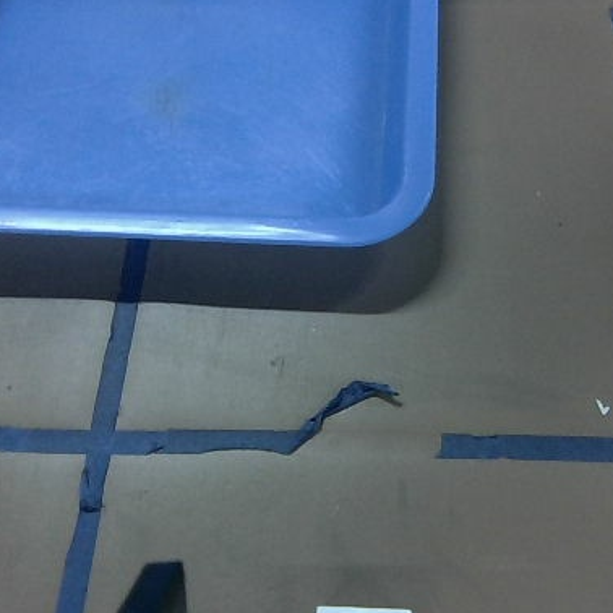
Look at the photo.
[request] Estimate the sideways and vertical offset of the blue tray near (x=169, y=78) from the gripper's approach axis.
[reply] 0.109 m left and 0.149 m up
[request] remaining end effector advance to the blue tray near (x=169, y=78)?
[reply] 0.249 m
